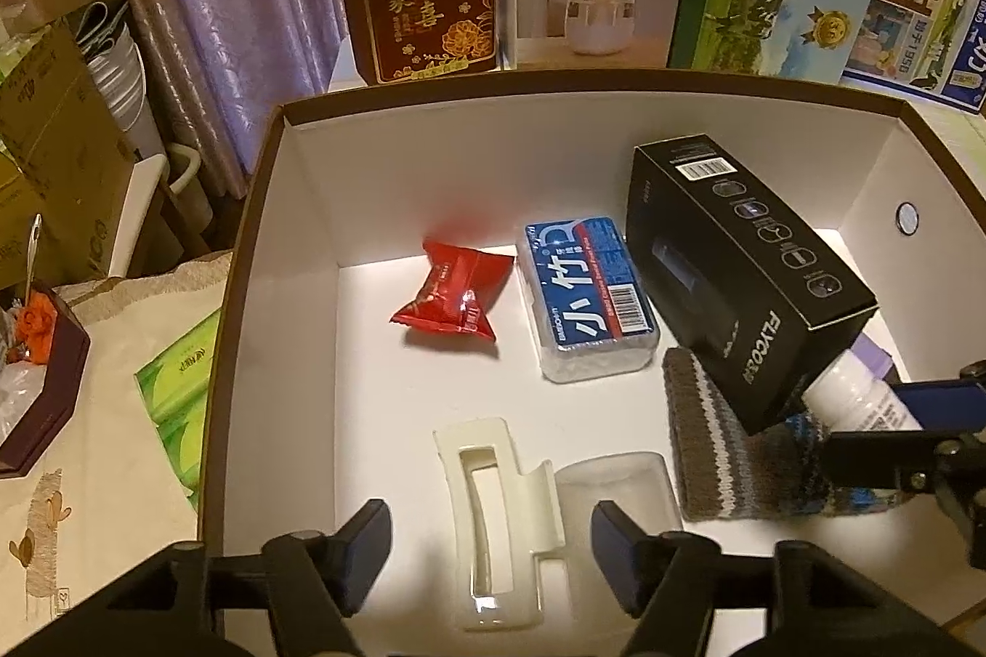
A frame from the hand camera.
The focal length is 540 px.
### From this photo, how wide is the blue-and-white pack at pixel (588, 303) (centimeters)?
5.5 centimeters

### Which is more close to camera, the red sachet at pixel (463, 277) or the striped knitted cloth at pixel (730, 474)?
the striped knitted cloth

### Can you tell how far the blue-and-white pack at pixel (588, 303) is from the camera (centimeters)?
25.4 centimeters

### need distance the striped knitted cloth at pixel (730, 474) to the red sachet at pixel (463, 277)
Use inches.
6.3 inches

